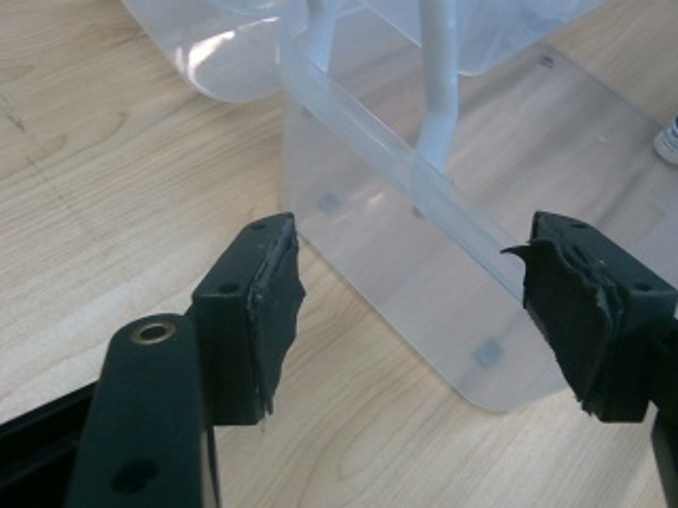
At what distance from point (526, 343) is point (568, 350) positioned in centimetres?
16.3

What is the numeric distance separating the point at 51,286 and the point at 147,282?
0.04 m

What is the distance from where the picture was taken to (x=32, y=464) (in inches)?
2.54

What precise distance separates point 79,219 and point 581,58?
407mm

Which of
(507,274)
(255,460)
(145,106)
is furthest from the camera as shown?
(145,106)

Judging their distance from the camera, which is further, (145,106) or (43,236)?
(145,106)

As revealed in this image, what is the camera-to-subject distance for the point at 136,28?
31.2 cm

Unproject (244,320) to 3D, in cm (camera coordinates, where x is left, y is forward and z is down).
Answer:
(1.5, 7.8, 1.1)

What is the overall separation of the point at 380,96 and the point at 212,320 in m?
0.27

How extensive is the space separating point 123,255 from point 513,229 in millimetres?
215

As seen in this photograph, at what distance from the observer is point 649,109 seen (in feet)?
1.20

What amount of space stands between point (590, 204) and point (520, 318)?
0.372 feet

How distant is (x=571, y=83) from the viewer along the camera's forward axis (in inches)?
14.39

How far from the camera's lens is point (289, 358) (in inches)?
8.44

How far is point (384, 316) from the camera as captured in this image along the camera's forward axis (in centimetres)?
23.1

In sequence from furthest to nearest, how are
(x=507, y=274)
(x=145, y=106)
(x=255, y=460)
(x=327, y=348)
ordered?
1. (x=145, y=106)
2. (x=327, y=348)
3. (x=255, y=460)
4. (x=507, y=274)

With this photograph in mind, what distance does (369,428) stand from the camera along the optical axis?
20.3 cm

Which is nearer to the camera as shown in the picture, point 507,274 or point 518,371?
point 507,274

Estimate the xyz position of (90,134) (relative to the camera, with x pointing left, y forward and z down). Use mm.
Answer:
(135, 262, -65)

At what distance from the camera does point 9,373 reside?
19.6 centimetres

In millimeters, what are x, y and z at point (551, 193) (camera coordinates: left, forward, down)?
(-143, 295, -40)

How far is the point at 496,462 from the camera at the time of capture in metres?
0.20
